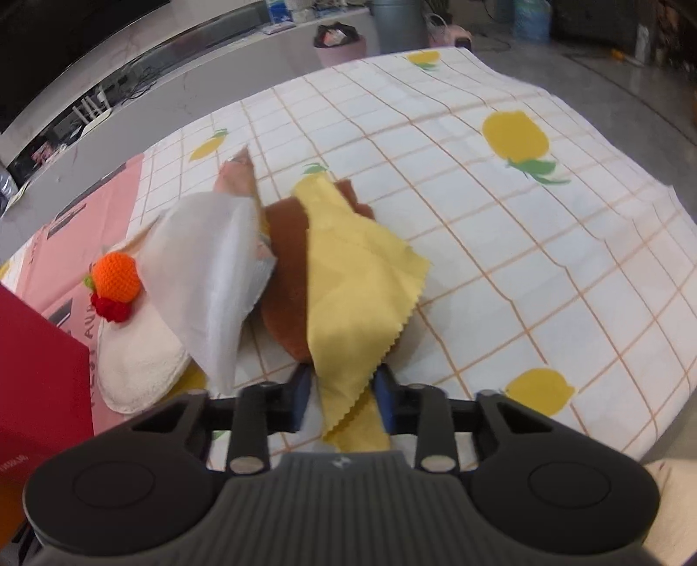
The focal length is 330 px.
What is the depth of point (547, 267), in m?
0.18
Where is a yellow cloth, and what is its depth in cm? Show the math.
Position in the image: (366, 277)
Edges: (307, 315), (415, 305)
Size in the image = sqrt((415 - 307)^2 + (315 - 305)^2) = 108 px
Actual size: about 5.0 cm
Depth = focal length * actual size / size in the image = 330 * 5.0 / 108 = 15.3 cm
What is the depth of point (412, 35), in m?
1.07
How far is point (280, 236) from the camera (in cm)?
18.6
